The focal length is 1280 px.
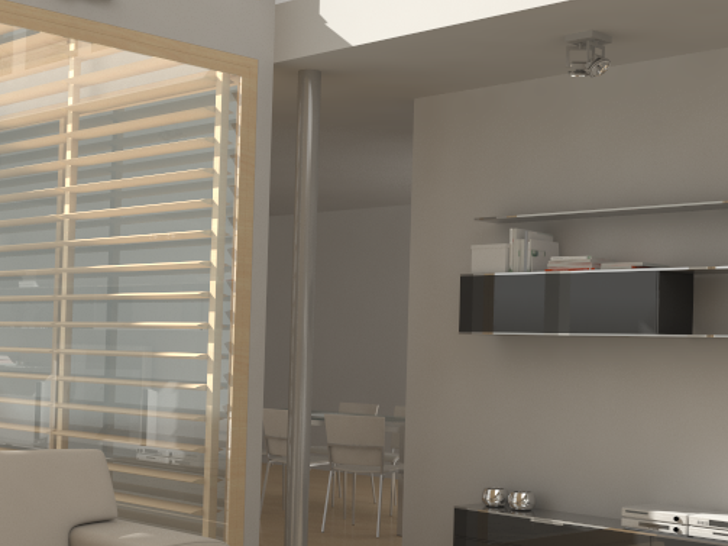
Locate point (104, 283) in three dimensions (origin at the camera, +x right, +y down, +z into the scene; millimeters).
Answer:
(-1179, 47, 5859)

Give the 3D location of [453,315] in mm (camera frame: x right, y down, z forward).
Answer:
(496, 233, 7077)

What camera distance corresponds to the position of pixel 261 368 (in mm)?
6488

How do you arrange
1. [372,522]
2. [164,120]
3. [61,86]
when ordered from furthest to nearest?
[372,522], [164,120], [61,86]

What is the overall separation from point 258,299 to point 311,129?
937mm

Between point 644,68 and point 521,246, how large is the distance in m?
1.05

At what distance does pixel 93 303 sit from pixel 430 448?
2.24 m

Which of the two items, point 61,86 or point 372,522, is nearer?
point 61,86

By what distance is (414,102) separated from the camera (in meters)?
7.40

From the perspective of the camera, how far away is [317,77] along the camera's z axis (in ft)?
22.1

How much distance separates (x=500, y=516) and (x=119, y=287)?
86.1 inches

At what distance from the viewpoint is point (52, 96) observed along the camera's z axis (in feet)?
18.7

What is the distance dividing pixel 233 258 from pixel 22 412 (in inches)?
53.4

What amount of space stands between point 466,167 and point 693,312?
5.40 ft

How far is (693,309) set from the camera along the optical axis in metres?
6.00

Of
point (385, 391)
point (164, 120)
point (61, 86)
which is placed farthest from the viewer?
point (385, 391)

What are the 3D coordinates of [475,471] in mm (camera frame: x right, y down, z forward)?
(602, 1072, 6891)

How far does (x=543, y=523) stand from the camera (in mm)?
6174

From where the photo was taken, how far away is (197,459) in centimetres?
619

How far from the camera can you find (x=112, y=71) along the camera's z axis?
5.92 m

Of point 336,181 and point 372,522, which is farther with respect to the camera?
point 336,181

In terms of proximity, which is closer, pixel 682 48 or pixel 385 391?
pixel 682 48

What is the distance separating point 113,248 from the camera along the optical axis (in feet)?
19.3
